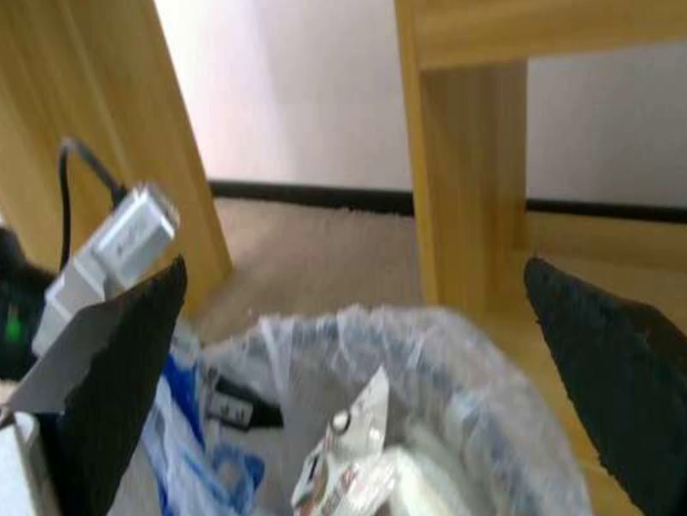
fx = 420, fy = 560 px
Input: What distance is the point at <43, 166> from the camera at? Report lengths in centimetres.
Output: 72.1 centimetres
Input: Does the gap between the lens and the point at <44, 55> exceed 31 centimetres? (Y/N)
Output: Y
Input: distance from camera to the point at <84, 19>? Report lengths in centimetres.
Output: 75.4 centimetres
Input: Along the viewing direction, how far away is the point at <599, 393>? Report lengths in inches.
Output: 3.8 inches
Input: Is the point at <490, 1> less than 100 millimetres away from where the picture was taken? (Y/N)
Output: N
